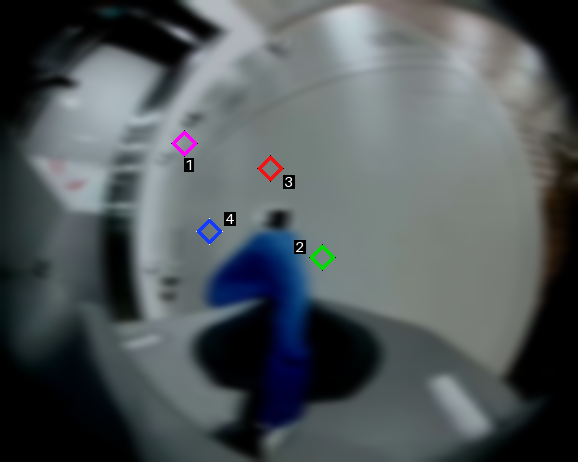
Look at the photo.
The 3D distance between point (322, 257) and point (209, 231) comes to 170 mm.
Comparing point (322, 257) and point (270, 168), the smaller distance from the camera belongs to point (322, 257).
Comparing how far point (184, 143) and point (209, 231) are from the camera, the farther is point (184, 143).
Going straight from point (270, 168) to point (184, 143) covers 456 mm.
